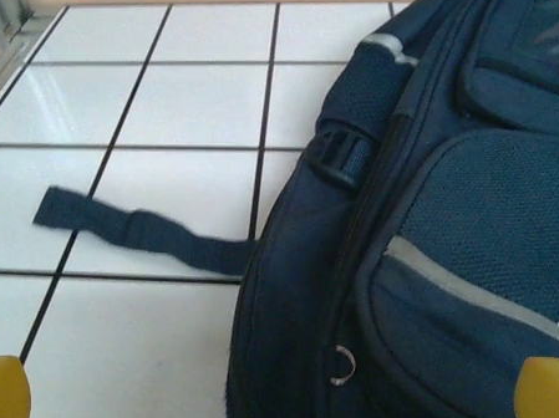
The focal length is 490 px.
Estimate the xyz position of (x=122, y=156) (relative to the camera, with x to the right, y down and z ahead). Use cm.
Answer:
(-10.1, -3.4, 31.2)

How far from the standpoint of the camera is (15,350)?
224mm

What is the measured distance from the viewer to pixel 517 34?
0.935ft

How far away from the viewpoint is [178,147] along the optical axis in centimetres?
31.6

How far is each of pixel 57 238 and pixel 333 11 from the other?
302 mm

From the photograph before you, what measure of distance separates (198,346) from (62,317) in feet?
0.229

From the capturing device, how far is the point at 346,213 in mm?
235

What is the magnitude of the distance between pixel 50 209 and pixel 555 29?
12.34 inches

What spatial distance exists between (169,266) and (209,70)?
0.182m

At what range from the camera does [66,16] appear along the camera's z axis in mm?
440

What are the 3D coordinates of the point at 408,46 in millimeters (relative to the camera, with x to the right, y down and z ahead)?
(82, -103, 313)

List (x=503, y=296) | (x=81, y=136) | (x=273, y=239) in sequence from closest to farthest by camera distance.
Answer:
(x=503, y=296) → (x=273, y=239) → (x=81, y=136)

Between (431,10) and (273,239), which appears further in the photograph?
(431,10)

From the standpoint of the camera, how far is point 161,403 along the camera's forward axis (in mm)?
207

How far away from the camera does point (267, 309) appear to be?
0.208 metres

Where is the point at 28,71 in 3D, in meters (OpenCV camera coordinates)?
(-0.200, -0.109, 0.382)

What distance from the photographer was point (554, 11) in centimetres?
30.0

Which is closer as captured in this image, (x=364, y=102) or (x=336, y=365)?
(x=336, y=365)

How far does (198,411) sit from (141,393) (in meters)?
0.027

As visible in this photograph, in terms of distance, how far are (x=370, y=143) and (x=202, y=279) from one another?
111 mm

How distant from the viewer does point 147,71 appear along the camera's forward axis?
37.7 cm

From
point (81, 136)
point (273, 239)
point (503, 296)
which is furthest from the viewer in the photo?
point (81, 136)

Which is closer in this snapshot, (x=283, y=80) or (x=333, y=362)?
(x=333, y=362)
